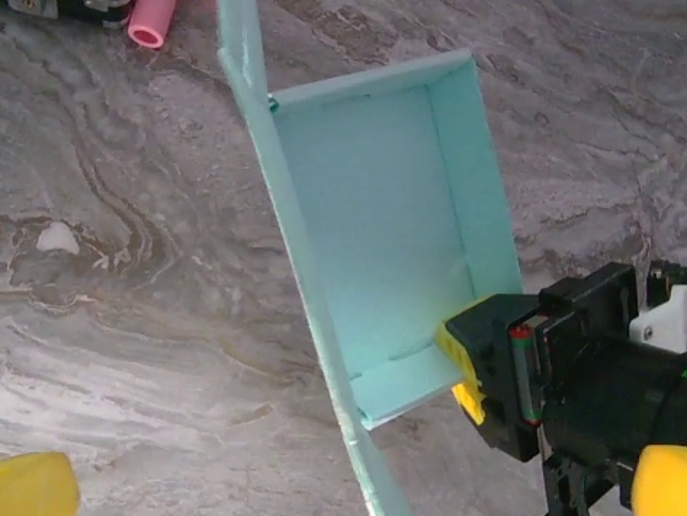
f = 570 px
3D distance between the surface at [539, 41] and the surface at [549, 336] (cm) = 37.1
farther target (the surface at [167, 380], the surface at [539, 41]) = surface at [539, 41]
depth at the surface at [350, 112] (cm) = 27.1
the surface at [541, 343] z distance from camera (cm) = 22.0
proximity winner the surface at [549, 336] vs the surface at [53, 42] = surface at [549, 336]
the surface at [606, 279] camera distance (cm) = 23.4
